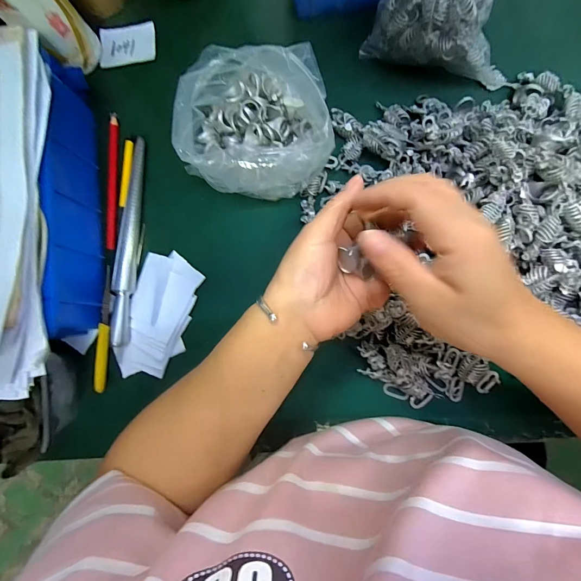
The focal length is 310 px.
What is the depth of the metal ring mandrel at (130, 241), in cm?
34.8
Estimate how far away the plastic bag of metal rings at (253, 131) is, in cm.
32.1
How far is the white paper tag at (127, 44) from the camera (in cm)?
38.6
